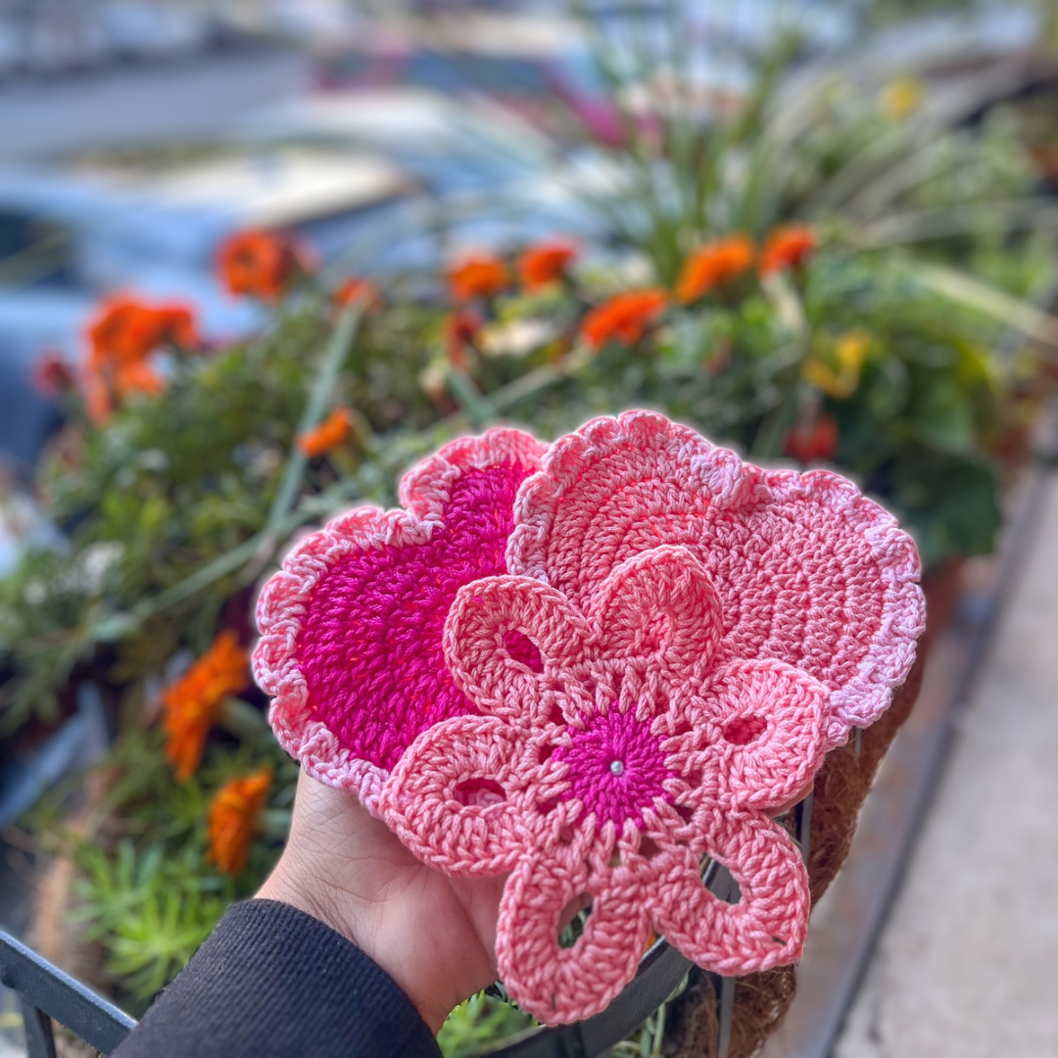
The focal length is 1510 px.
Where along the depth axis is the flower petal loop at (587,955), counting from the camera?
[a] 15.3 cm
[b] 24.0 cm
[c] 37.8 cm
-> [c]
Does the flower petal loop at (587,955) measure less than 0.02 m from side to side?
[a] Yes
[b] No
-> [b]
